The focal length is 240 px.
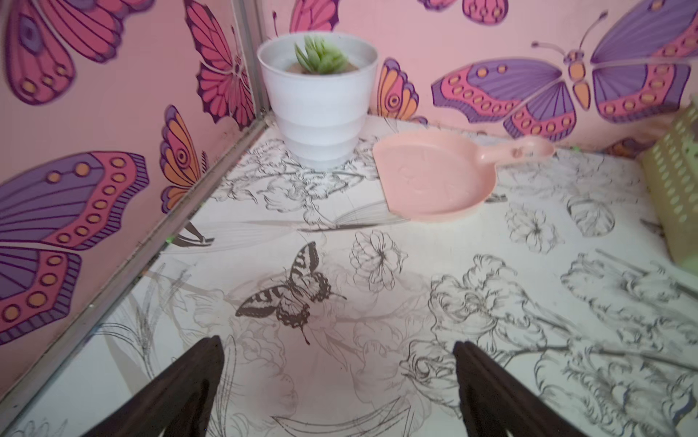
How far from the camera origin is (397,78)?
1.194ft

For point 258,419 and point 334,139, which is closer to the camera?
point 258,419

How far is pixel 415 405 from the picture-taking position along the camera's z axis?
167 mm

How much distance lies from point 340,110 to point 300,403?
231mm

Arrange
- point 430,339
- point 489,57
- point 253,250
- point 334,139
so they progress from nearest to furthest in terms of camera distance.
point 430,339 < point 253,250 < point 334,139 < point 489,57

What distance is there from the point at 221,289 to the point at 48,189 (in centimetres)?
16.2

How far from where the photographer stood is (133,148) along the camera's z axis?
0.26 m

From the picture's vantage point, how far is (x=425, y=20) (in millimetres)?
314

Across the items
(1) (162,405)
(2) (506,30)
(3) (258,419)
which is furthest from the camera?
(2) (506,30)

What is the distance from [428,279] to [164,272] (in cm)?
24.6

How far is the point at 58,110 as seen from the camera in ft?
0.65

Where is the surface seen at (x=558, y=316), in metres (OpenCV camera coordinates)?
(0.186, 0.080, 0.205)

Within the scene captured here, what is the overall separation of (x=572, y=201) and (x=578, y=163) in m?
0.09

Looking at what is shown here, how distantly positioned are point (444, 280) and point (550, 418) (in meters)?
0.17

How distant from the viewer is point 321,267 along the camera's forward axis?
0.23 meters

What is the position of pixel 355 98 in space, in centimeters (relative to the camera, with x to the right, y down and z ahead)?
(1.8, -10.6, 23.9)

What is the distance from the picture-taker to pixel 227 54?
1.155ft

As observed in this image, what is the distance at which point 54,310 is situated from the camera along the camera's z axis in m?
0.22

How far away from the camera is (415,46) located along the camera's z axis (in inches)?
13.13

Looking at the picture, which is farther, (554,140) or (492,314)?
(554,140)

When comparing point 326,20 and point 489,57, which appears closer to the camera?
point 489,57

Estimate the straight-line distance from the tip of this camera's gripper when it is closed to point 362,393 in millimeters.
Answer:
103

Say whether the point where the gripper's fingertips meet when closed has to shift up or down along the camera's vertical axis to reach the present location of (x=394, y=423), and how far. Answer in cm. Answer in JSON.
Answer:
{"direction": "down", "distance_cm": 7.9}

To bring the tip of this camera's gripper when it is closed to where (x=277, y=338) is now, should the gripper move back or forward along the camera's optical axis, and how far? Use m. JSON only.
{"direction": "forward", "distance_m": 0.098}

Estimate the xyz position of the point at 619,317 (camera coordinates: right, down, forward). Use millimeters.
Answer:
(238, 81, 205)

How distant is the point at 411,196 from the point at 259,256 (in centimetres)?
18.0

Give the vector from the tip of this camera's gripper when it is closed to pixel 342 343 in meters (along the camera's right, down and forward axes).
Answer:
(0.004, 0.044, 0.096)
